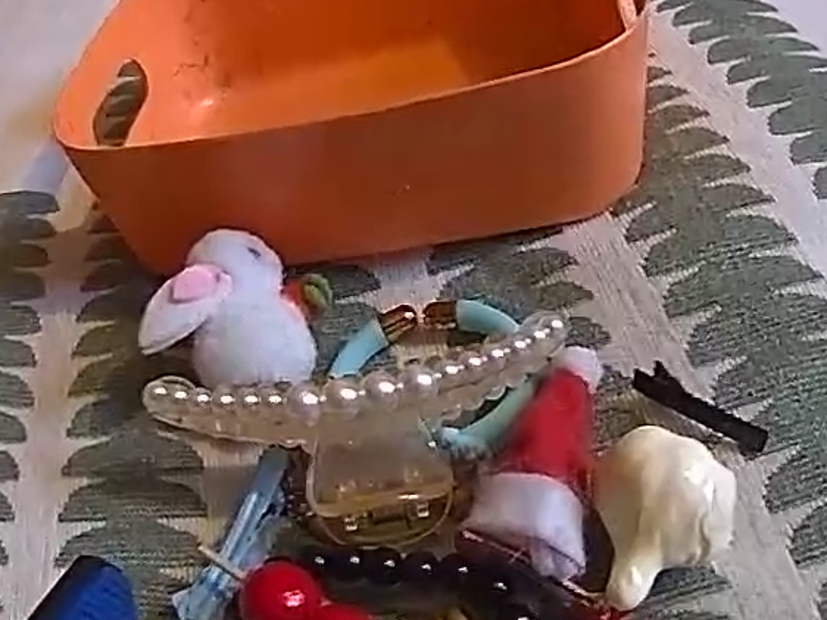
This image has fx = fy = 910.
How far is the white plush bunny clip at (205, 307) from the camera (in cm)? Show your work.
Physical span ≈ 4.5 cm
Opposite edges: (146, 307), (302, 307)
Apparent span = 302 - 146 = 156 px
Distance from the camera = focal length × physical span / apparent span = 910 × 4.5 / 156 = 26.2 cm
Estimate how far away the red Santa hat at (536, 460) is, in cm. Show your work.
Physical span ≈ 2.3 cm
Opposite edges: (495, 458), (592, 465)
Apparent span = √((592 - 495)² + (465 - 458)²) = 97 px
Distance from the camera = focal length × physical span / apparent span = 910 × 2.3 / 97 = 21.6 cm
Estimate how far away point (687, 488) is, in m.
0.193
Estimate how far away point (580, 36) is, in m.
0.363
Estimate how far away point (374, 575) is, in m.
0.211
